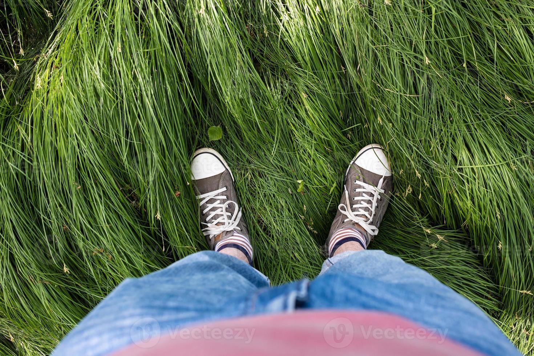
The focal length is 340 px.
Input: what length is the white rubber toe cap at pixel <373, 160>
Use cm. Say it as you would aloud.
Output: eight centimetres
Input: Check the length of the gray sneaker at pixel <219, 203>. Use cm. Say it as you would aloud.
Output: twenty-seven centimetres
